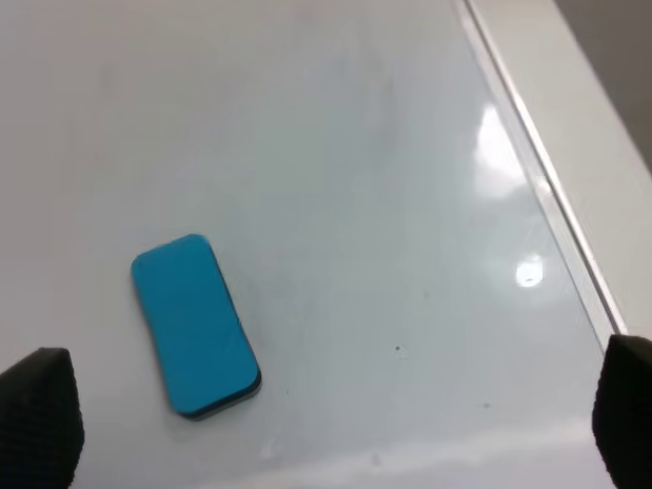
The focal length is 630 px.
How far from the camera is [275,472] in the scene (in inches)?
13.40

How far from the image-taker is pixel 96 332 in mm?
398

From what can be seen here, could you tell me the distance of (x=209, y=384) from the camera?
1.176ft

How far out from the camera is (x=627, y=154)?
0.45 metres

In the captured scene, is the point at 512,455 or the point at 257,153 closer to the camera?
the point at 512,455

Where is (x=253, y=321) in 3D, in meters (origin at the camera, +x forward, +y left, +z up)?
(0.393, 0.045, -0.048)

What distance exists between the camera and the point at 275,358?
1.240 ft

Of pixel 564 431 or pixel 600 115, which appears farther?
pixel 600 115

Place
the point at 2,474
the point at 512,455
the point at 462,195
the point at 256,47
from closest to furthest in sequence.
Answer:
the point at 2,474
the point at 512,455
the point at 462,195
the point at 256,47

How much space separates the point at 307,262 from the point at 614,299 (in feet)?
0.62

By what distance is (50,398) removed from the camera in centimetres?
10.7

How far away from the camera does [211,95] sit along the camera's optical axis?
0.51 m

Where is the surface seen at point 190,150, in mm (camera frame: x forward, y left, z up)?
(481, 103, 71)

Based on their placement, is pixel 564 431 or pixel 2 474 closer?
pixel 2 474

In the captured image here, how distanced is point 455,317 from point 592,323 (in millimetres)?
78

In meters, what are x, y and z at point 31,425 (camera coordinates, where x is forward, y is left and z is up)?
(0.101, 0.047, -0.029)

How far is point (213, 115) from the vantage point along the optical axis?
1.640 ft

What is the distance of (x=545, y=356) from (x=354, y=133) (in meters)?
0.21

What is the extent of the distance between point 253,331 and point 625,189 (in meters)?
0.26

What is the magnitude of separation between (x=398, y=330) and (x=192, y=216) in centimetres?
16.7

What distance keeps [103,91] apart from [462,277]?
32.9 cm

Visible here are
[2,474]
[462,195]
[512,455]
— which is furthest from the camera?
[462,195]

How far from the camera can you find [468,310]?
38.6cm
